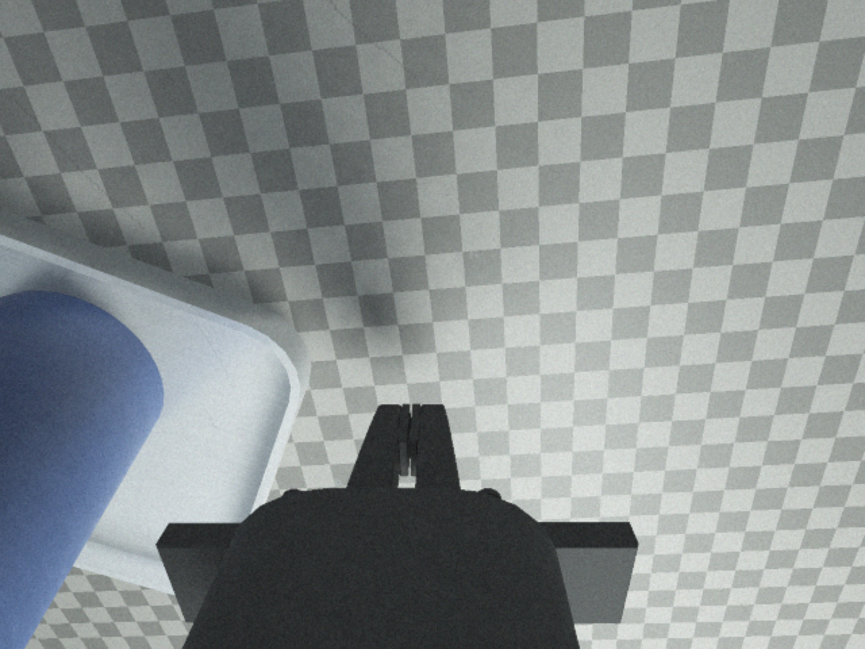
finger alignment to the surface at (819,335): right by 12.2 centimetres / up by 2.0 centimetres
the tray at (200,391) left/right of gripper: left
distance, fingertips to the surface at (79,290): 10.7 centimetres
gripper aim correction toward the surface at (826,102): right by 10.1 centimetres / up by 8.4 centimetres
